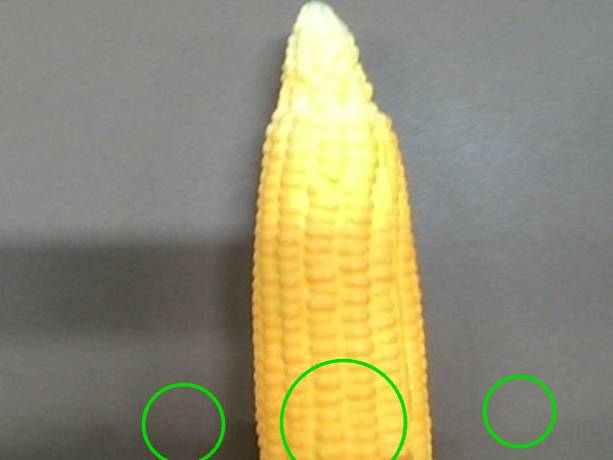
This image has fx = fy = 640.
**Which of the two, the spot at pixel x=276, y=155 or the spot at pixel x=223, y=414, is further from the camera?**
the spot at pixel x=223, y=414

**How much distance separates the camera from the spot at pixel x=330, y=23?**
16.9 cm

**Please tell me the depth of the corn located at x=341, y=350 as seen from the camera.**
15.5 cm

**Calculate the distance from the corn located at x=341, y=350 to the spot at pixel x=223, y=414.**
5.5 cm

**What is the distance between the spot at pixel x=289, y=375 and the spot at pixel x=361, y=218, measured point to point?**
4.3 cm

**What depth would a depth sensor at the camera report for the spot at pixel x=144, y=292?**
18.7 cm

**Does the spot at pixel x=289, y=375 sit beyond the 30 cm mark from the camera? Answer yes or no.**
no

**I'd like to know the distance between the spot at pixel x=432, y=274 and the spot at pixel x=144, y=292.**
8.6 cm

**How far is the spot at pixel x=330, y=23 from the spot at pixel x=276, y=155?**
3.8 cm

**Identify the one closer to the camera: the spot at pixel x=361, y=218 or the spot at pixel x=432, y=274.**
the spot at pixel x=361, y=218

